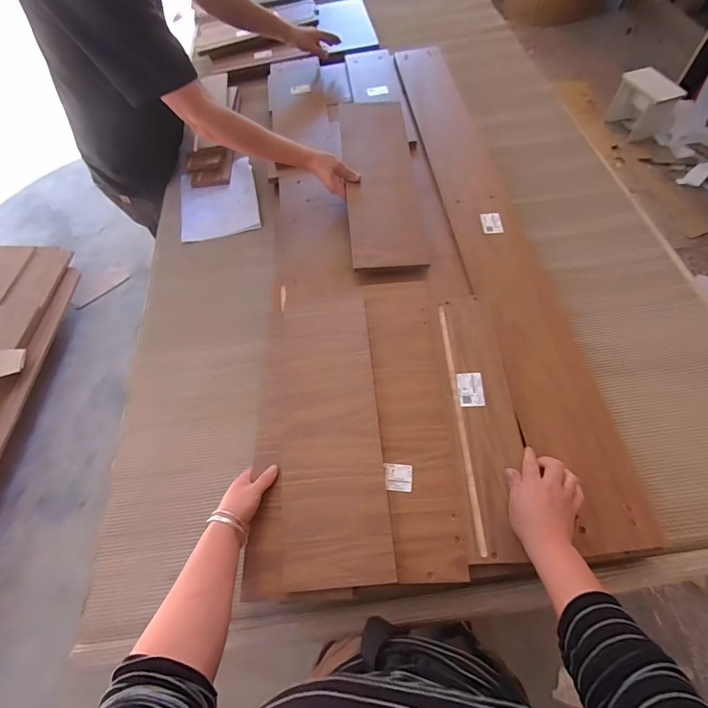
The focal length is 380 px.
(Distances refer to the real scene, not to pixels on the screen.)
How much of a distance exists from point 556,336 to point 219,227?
0.82m

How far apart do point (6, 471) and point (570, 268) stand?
2.00 meters

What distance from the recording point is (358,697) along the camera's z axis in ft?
0.78

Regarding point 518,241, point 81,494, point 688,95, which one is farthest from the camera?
point 688,95

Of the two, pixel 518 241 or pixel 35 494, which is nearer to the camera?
pixel 518 241

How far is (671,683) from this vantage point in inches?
12.33

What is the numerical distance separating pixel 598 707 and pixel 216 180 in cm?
123.2

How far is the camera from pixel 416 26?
1329 millimetres

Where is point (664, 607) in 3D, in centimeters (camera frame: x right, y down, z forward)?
(91.4, 74.6, 112.0)

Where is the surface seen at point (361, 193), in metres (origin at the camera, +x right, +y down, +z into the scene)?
(0.017, -0.357, 0.844)

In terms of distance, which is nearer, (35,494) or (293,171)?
(293,171)

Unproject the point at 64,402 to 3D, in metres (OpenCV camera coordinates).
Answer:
(-1.247, 0.209, 1.642)

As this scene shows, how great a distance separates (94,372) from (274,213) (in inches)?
51.05

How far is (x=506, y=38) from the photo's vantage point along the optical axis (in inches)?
46.65

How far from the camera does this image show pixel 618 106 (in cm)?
195.5

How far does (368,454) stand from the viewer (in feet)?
1.97

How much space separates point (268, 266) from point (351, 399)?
395 mm

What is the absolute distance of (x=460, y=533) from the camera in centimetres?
54.7

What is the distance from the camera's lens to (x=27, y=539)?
4.459 ft

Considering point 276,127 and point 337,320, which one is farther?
point 276,127

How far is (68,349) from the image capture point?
1740 millimetres

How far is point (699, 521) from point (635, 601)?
83.8 centimetres

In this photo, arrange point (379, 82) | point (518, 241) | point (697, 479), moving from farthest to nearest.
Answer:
point (379, 82) → point (518, 241) → point (697, 479)
